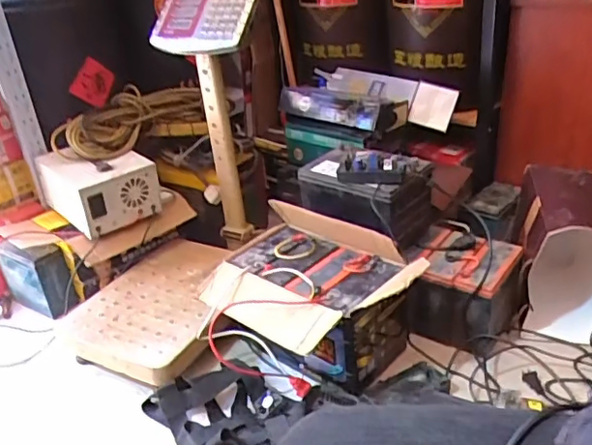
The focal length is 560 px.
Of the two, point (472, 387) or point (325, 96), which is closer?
point (472, 387)

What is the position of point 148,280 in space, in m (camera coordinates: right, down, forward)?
(-0.333, 0.130, 1.269)

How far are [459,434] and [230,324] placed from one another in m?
0.69

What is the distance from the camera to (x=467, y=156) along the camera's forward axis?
1.46m

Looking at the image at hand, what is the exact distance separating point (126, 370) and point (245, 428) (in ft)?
0.88

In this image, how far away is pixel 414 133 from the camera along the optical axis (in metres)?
1.42

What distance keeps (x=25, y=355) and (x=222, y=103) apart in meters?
0.68

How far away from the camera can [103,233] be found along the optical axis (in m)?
1.26

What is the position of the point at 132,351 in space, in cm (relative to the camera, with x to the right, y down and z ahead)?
(-31.1, 24.5, 106.4)

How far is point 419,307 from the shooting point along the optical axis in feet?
3.72

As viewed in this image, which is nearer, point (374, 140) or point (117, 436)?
point (117, 436)

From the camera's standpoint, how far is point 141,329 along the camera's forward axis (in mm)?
1123

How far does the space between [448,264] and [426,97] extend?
0.46 metres

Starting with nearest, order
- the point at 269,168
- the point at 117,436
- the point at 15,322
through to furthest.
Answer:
the point at 117,436, the point at 15,322, the point at 269,168

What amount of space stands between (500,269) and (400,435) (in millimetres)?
772

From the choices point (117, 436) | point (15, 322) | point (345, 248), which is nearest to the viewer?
point (117, 436)

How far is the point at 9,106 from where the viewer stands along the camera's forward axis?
1.27 metres

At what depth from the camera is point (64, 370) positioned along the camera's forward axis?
114.8 cm

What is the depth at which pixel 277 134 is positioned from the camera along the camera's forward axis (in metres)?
1.65

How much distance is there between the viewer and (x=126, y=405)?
1068mm

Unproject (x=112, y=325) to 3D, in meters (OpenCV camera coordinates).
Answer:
(-0.372, 0.209, 1.139)

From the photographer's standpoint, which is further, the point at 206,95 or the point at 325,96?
the point at 325,96

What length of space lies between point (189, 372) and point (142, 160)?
49.3 cm
